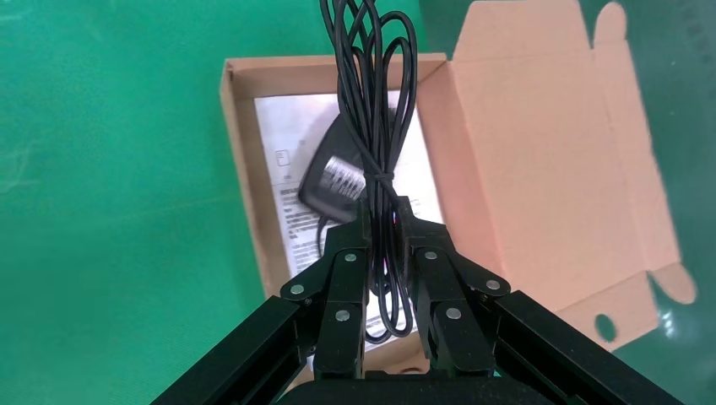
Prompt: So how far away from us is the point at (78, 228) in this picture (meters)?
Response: 0.220 meters

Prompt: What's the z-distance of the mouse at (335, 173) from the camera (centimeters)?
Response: 27.2 centimeters

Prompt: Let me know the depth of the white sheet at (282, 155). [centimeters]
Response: 27.2 centimeters

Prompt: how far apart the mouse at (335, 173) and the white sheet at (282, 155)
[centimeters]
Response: 4.1 centimeters

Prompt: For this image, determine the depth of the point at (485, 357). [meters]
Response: 0.077 meters

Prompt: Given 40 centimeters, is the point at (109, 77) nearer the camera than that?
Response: Yes

